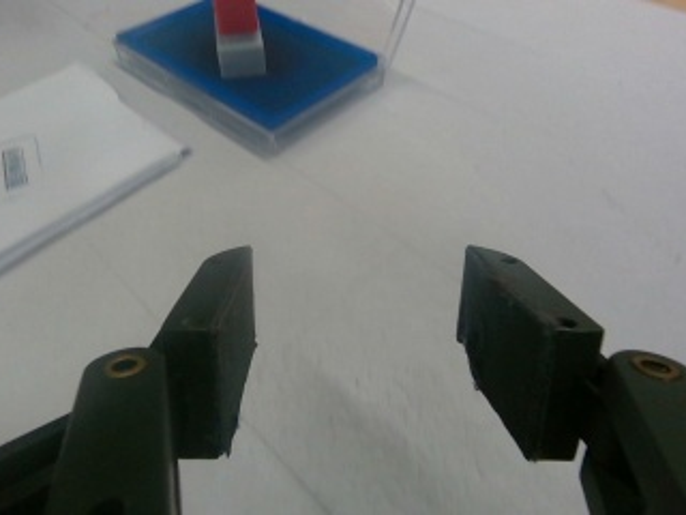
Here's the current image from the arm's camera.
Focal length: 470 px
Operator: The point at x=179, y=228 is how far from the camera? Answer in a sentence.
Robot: The point at x=179, y=228 lies at roughly 7.6 in from the camera.
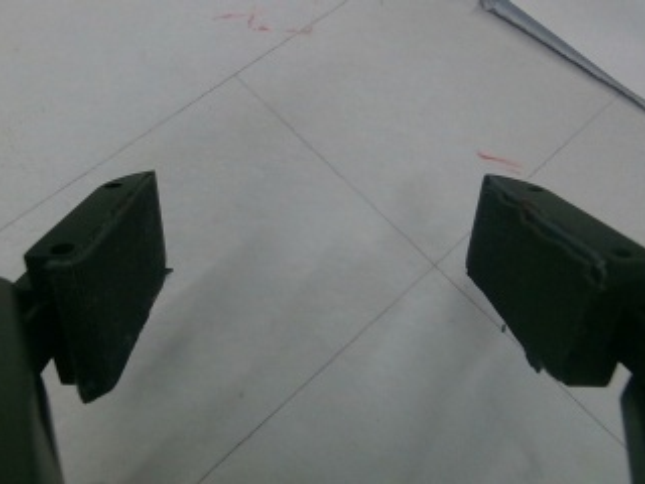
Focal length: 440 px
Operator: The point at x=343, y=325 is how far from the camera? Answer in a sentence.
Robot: The point at x=343, y=325 lies at roughly 4.6 in from the camera.
